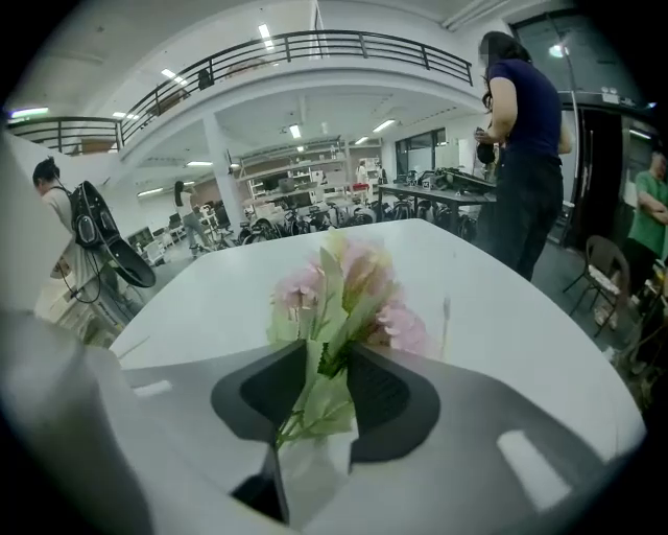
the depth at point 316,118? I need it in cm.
289.9 centimeters
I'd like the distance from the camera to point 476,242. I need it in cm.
132.1 centimeters
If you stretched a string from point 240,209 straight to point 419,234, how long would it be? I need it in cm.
278.9 centimeters
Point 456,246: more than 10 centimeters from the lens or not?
yes
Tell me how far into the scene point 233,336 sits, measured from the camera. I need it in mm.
168 millimeters
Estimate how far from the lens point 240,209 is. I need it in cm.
235.8 centimeters
